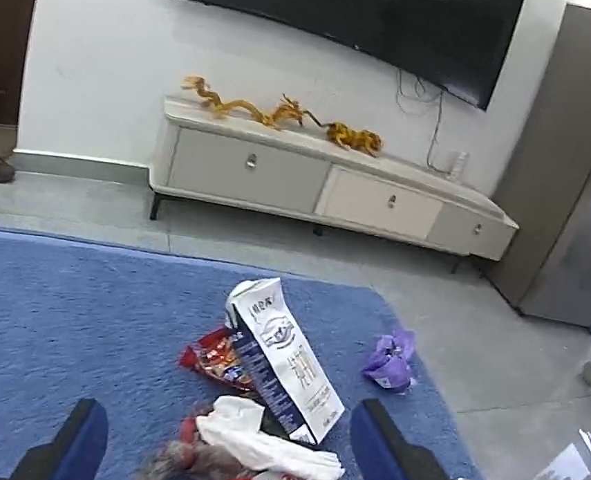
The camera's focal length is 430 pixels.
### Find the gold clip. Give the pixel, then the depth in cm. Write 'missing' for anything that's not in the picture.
missing

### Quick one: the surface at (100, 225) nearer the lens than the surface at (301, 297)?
No.

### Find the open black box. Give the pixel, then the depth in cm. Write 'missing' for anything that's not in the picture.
missing

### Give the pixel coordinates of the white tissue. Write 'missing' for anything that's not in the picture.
(271, 440)

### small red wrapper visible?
Yes.

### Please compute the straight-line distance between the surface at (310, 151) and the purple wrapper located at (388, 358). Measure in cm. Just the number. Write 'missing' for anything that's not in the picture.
126.1

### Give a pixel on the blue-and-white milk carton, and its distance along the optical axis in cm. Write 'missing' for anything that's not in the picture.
(284, 358), 31.8 centimetres

